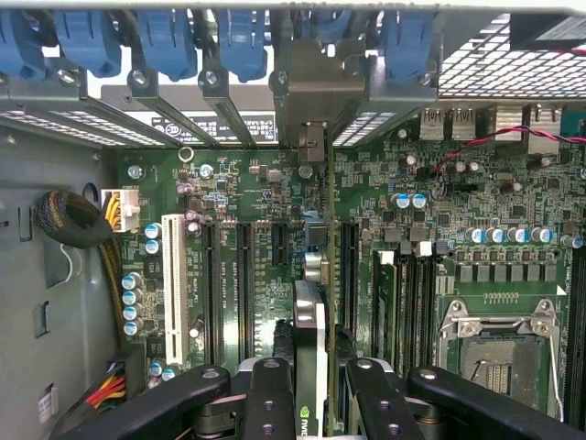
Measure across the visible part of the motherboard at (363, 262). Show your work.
Physical size ≈ 27.6 cm
Opposite edges: (124, 244), (575, 278)
Apparent size = √((575 − 124)² + (278 − 244)²) = 452 px
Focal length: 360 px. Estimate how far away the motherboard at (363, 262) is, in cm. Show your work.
Depth = focal length × physical size / apparent size = 360 × 27.6 / 452 = 22.0 cm
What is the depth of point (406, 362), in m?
0.221
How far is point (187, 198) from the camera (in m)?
0.212
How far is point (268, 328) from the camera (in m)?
0.218
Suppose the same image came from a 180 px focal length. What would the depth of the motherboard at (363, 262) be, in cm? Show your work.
Depth = focal length × physical size / apparent size = 180 × 27.6 / 452 = 11.0 cm
